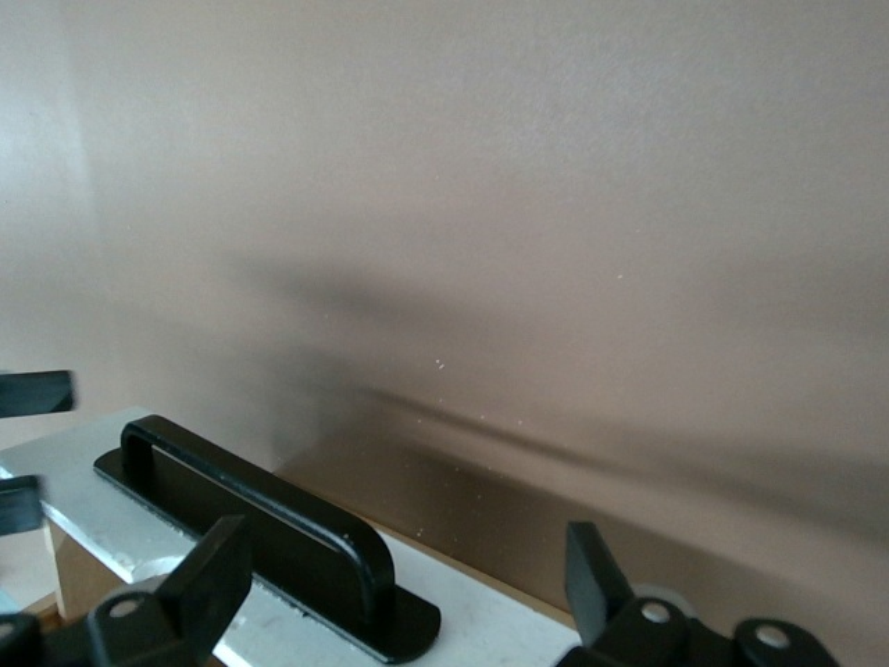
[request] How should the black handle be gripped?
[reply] Close the fingers around its raised bar
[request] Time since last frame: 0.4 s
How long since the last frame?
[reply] 0.4 s
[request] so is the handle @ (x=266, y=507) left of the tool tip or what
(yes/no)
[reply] Yes
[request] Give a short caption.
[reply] Black handle on a pale board
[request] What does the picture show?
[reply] A black handle is fixed to a pale board with wood-coloured edges beside a plain, shadowed greyish-brown surface, with black gripper parts at the edges of the view.
